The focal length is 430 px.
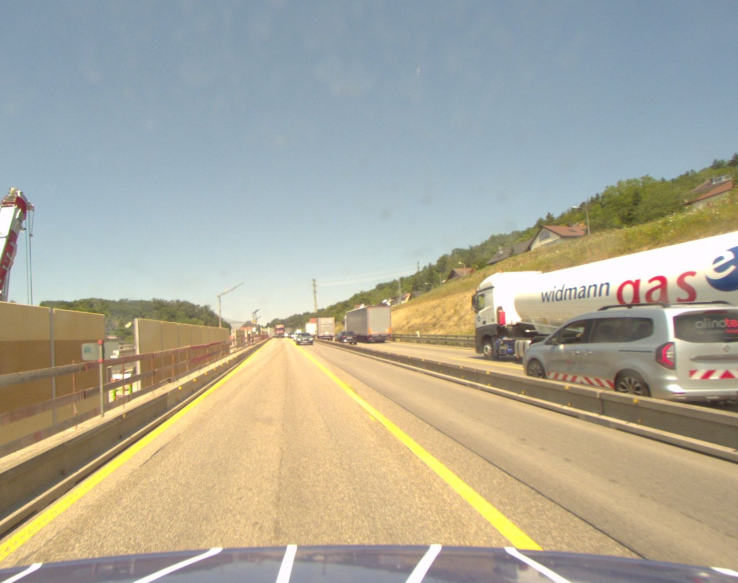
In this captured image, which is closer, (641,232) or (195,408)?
(195,408)

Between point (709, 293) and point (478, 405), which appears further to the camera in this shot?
point (709, 293)

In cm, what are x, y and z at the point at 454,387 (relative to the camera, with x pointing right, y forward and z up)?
(216, 1185, -260)

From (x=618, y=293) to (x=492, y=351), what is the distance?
7.09 m

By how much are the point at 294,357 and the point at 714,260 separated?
63.0 ft

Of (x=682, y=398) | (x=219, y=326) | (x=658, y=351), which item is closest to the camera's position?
(x=682, y=398)

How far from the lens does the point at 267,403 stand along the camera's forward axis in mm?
9350

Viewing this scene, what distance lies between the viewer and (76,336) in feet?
52.7

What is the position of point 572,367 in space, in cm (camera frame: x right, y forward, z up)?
(405, 962, -162)

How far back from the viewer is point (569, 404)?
295 inches

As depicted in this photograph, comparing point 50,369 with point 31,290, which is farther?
point 31,290

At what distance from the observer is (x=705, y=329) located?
7147mm

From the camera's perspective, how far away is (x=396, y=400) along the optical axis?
9.74m

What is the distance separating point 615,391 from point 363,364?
12.2 metres

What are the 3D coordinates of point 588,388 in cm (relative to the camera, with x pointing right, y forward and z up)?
(418, 919, -197)

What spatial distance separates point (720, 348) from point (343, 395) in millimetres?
6841

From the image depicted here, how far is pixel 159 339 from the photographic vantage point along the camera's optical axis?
90.6 feet

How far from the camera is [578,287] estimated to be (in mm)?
14483

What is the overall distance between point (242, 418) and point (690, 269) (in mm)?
10360

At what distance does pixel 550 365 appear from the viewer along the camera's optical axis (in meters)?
10.2

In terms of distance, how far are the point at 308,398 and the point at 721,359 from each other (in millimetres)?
7293

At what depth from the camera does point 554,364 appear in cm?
1002

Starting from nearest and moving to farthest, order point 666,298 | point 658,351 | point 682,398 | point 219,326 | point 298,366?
point 682,398, point 658,351, point 666,298, point 298,366, point 219,326
